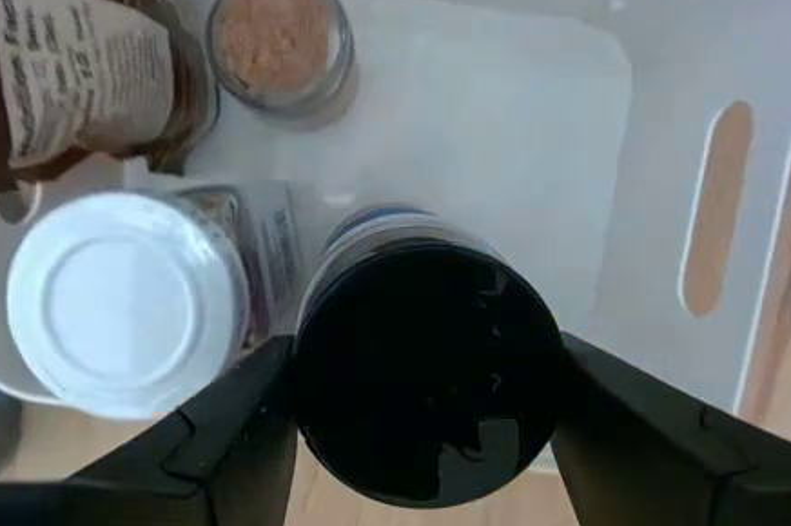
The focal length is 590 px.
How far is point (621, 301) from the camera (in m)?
0.206
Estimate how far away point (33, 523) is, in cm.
3.5
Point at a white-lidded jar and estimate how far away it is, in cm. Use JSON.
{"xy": [126, 303], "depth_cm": 10.9}
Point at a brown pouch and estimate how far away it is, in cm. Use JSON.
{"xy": [66, 44], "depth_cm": 12.3}
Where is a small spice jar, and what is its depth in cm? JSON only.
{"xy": [283, 37], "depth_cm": 15.1}
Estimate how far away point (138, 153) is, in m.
0.168
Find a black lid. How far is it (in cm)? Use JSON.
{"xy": [430, 394], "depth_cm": 9.1}
